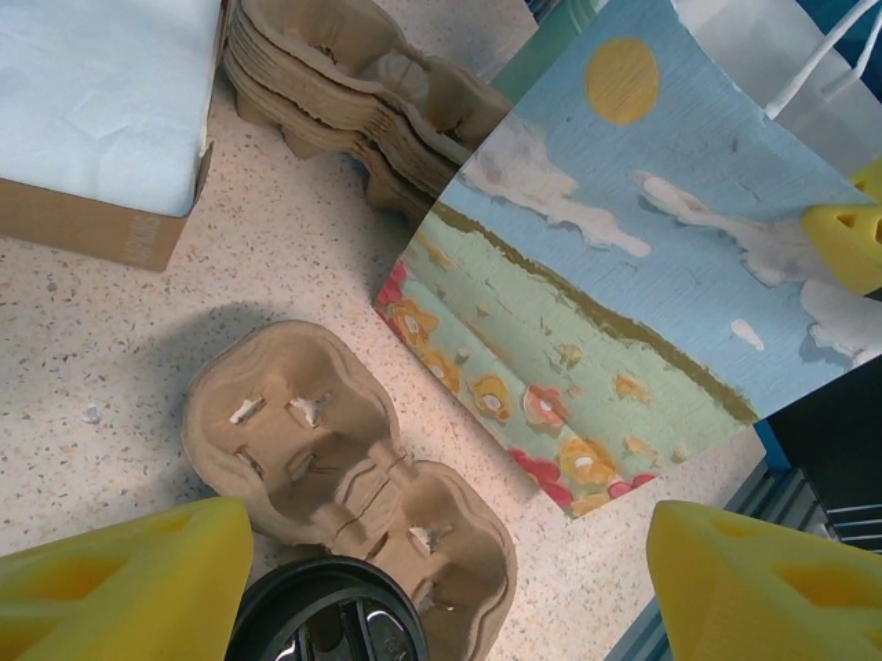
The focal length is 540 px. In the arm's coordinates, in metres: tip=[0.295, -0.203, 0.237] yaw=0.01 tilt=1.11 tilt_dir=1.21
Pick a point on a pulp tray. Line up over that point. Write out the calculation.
Pulp tray: at (345, 455)
Spot straight below the gripper: (171, 590)
Offset right in the image: about 0.074 m
Offset up in the image: about 0.074 m
Image right, in the arm's axes = (cos(yaw), sin(yaw)) = (cos(0.01), sin(0.01)) = (1.000, 0.010)
Image up, in the arm's axes = (-sin(yaw), cos(yaw)) = (-0.010, 1.000)
Move = offset right * image right + offset up * image up = 0.074 * (1.000, 0.010) + 0.074 * (-0.010, 1.000) = (0.073, 0.075) m
Goal = tip + move = (0.295, -0.203) + (0.073, 0.075) = (0.368, -0.128) m
Distance to move = sqrt(0.073^2 + 0.075^2) = 0.105 m
Lined up before moving (within 0.02 m)? 0.105 >= 0.02, so no
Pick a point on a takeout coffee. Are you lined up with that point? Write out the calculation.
Takeout coffee: at (324, 623)
Spot straight below the gripper: (171, 590)
Offset right in the image: about 0.035 m
Offset up in the image: about -0.013 m
Image right, in the arm's axes = (cos(yaw), sin(yaw)) = (cos(0.01), sin(0.01)) = (1.000, 0.010)
Image up, in the arm's axes = (-sin(yaw), cos(yaw)) = (-0.010, 1.000)
Move = offset right * image right + offset up * image up = 0.035 * (1.000, 0.010) + (-0.013) * (-0.010, 1.000) = (0.035, -0.013) m
Goal = tip + move = (0.295, -0.203) + (0.035, -0.013) = (0.330, -0.216) m
Distance to move = sqrt(0.035^2 + (-0.013)^2) = 0.037 m
Lined up (within 0.02 m)? 0.037 >= 0.02, so no
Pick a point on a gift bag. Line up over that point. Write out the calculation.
Gift bag: at (620, 276)
Spot straight below the gripper: (171, 590)
Offset right in the image: about 0.145 m
Offset up in the image: about 0.145 m
Image right, in the arm's axes = (cos(yaw), sin(yaw)) = (cos(0.01), sin(0.01)) = (1.000, 0.010)
Image up, in the arm's axes = (-sin(yaw), cos(yaw)) = (-0.010, 1.000)
Move = offset right * image right + offset up * image up = 0.145 * (1.000, 0.010) + 0.145 * (-0.010, 1.000) = (0.144, 0.146) m
Goal = tip + move = (0.295, -0.203) + (0.144, 0.146) = (0.439, -0.057) m
Distance to move = sqrt(0.144^2 + 0.146^2) = 0.205 m
Lined up before moving (within 0.02 m)? 0.205 >= 0.02, so no
